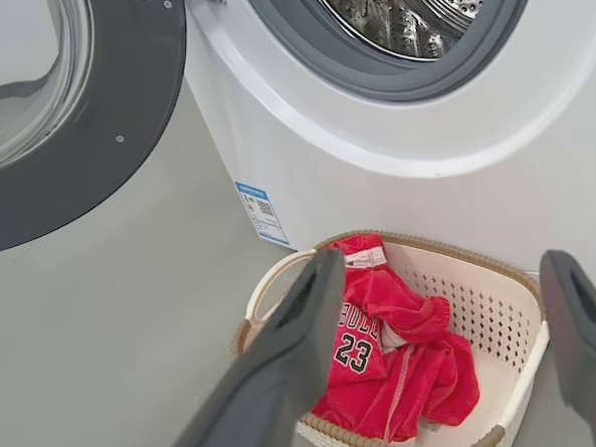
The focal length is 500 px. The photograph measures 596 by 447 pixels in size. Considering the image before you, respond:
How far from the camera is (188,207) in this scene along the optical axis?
1.09m

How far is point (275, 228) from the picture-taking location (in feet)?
2.71

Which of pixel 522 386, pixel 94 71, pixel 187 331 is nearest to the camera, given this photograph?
pixel 522 386

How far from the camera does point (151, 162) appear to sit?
4.224ft

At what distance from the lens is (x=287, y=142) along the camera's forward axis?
651mm

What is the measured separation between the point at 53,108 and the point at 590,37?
51.2 centimetres

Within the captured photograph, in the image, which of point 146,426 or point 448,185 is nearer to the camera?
point 448,185

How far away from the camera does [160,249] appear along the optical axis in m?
1.00

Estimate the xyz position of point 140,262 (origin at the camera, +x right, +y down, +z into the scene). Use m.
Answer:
(-0.275, 0.071, 0.983)

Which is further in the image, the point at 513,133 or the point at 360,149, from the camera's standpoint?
the point at 360,149

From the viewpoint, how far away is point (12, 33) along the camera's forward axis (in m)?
0.52

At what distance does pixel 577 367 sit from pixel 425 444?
0.50 meters

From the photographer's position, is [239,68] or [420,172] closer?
[420,172]

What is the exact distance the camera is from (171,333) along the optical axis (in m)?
0.81

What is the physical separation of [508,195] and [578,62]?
149 mm

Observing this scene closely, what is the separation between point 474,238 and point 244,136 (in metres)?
0.35

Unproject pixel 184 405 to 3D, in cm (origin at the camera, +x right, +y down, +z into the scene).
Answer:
(-14.4, 23.9, 69.9)

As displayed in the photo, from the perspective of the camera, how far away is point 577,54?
1.129ft

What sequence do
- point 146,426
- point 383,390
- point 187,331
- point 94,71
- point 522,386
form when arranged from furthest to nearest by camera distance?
point 187,331 > point 146,426 > point 94,71 > point 383,390 > point 522,386

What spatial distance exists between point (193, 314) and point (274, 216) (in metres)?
0.20

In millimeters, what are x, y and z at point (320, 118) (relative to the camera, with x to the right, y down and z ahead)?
(27, -128, 608)

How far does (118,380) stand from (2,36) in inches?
18.53

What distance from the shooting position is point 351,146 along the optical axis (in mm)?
596
